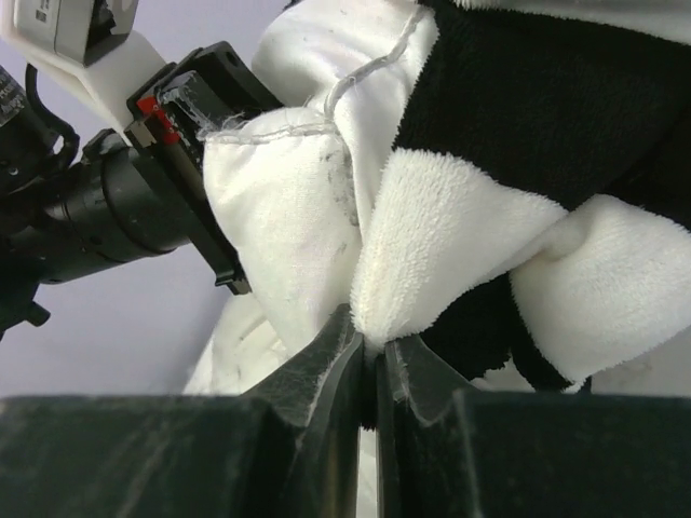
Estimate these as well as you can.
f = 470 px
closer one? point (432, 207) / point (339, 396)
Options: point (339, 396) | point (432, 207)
point (339, 396)
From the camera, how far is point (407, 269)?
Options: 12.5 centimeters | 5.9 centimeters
12.5 centimeters
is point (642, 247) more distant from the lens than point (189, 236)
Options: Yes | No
No
